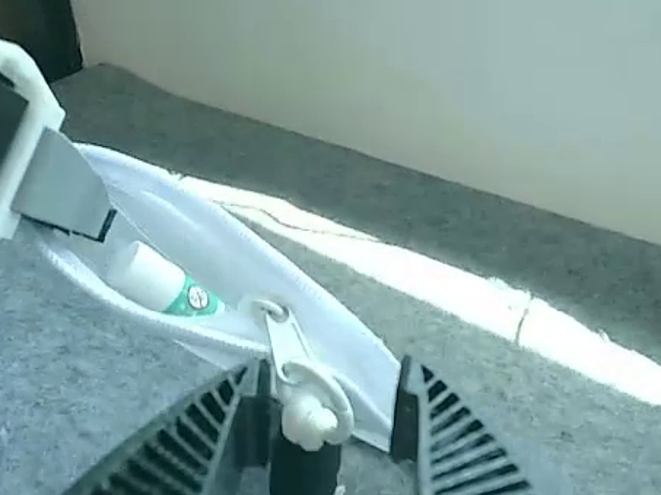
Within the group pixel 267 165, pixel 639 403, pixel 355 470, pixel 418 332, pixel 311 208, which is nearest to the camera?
pixel 355 470

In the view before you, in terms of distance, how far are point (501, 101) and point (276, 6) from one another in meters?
0.222

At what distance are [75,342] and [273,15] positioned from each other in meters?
0.349

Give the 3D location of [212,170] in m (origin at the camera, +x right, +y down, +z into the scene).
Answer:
(-0.104, -0.068, 0.575)

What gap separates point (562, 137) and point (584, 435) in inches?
9.17

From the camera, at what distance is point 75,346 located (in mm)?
397

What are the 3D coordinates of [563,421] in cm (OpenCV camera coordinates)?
(12.6, 9.4, 35.8)

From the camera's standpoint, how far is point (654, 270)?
46.2cm

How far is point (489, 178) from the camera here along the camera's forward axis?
1.785ft

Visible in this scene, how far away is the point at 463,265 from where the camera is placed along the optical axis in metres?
0.468

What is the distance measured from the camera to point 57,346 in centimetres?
39.7

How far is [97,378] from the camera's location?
37.8 centimetres

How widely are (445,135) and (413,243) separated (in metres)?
0.115

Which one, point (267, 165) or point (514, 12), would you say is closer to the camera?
point (514, 12)

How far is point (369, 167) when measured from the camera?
0.581m

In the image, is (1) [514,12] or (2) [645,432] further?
(1) [514,12]

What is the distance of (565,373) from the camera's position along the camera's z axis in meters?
0.386

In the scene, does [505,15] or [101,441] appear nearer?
[101,441]

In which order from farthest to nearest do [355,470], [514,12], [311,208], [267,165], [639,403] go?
[267,165] > [311,208] > [514,12] > [639,403] > [355,470]

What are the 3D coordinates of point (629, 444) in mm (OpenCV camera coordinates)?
(156, 103, 346)

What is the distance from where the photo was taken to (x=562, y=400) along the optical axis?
369 mm

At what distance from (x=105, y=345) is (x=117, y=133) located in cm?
29.4

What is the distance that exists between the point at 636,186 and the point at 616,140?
37 millimetres
